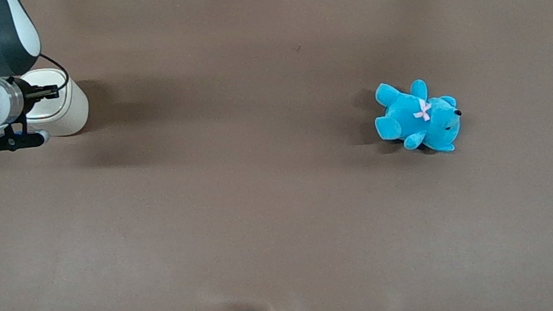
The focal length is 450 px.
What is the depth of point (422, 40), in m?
1.199
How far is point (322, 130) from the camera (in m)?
1.108
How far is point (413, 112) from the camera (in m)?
1.024
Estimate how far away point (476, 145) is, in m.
1.094
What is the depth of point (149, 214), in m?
1.053
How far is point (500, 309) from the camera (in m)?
0.964
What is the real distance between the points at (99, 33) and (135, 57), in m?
0.129
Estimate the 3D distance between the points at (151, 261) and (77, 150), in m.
0.334
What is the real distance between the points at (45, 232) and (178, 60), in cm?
52.6
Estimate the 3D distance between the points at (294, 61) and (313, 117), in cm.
16.1
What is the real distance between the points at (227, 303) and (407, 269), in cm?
40.7
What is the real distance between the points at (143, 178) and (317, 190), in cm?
42.1
